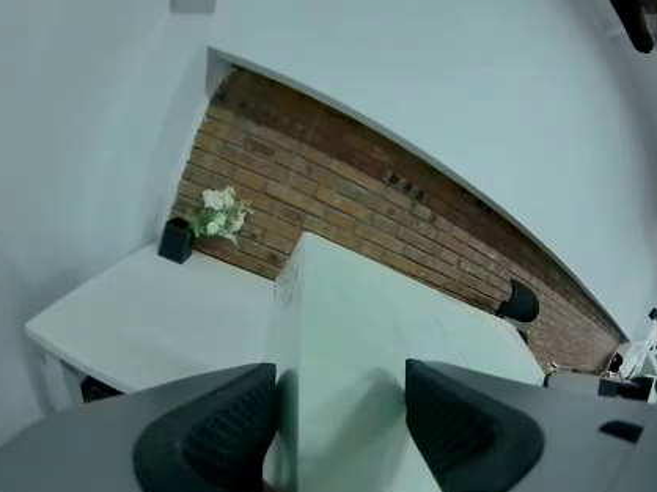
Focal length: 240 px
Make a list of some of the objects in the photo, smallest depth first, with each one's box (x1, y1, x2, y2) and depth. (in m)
- black flower pot: [157, 217, 193, 264]; 0.669 m
- white flower plant: [187, 185, 253, 245]; 0.693 m
- black chair: [495, 280, 539, 344]; 0.956 m

